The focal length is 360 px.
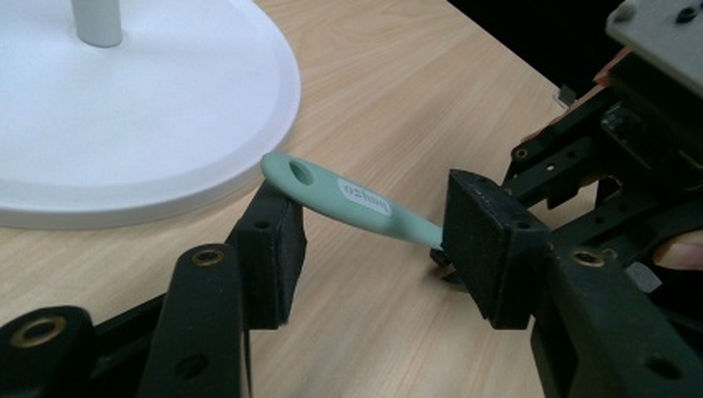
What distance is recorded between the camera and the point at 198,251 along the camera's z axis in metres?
0.07

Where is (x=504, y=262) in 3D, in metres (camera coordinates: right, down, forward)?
(0.035, 0.014, 0.080)

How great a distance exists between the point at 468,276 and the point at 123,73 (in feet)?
0.58

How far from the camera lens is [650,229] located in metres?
0.14

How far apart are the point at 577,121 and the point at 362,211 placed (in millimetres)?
124

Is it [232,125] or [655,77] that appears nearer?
[655,77]

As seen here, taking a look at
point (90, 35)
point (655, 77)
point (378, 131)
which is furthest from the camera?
point (378, 131)

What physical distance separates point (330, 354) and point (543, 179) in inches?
4.82

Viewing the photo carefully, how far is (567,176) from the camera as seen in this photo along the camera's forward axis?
165 millimetres

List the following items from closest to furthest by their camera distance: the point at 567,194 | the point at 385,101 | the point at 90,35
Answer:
the point at 90,35, the point at 567,194, the point at 385,101

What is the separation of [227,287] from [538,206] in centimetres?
26.0

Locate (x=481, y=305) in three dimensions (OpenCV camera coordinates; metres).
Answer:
(0.033, 0.027, 0.088)

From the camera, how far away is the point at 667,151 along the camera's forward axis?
13.8 centimetres

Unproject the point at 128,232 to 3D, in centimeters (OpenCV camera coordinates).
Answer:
(-8.8, 1.4, 14.1)

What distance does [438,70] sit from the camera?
0.33 meters

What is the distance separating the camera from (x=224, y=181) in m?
0.16

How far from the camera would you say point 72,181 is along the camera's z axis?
13.4 centimetres

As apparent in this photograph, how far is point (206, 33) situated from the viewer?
0.691 feet

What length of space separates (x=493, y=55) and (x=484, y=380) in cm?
35.3

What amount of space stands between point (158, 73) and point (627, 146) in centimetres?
21.7

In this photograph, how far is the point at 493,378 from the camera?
170 millimetres

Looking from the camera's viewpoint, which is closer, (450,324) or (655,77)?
(655,77)

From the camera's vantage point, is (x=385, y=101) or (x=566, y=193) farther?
(x=385, y=101)
